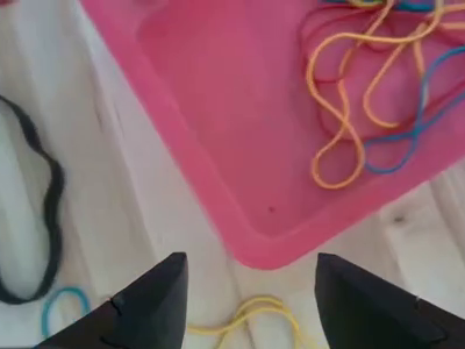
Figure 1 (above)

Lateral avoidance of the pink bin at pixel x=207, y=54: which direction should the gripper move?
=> right
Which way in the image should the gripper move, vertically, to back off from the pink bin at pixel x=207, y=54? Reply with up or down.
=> down
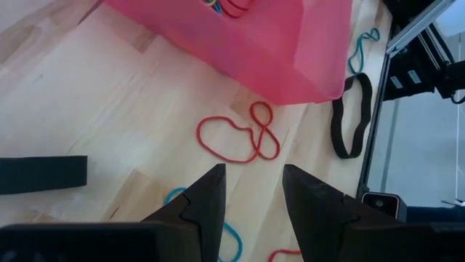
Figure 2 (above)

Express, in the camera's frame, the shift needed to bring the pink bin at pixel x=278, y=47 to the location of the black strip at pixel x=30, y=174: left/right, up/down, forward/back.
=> 165 mm left; 124 mm down; 151 mm back
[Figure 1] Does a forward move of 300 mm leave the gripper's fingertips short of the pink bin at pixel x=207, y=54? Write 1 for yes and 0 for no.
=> 0
